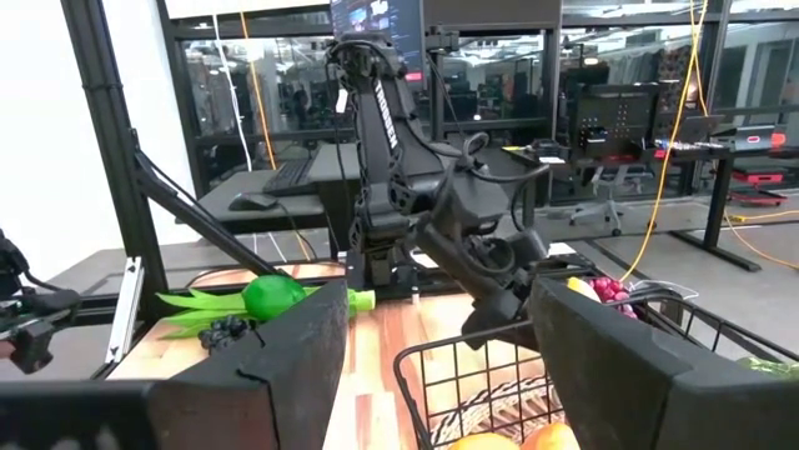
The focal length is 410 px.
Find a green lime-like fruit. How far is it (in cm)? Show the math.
Position in the image: (272, 293)
Opposite edges: (247, 310), (292, 280)
Size in pixels = √((292 − 247)² + (310 − 280)²) = 54 px
Actual size ≈ 6.8 cm
Depth = focal length × actual size ÷ size in pixels = 410 × 6.8 ÷ 54 = 51.6 cm
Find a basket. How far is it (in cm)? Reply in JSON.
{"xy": [514, 405], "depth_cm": 42.8}
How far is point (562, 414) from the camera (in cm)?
41.0
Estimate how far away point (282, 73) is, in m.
3.411
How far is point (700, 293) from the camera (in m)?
2.262
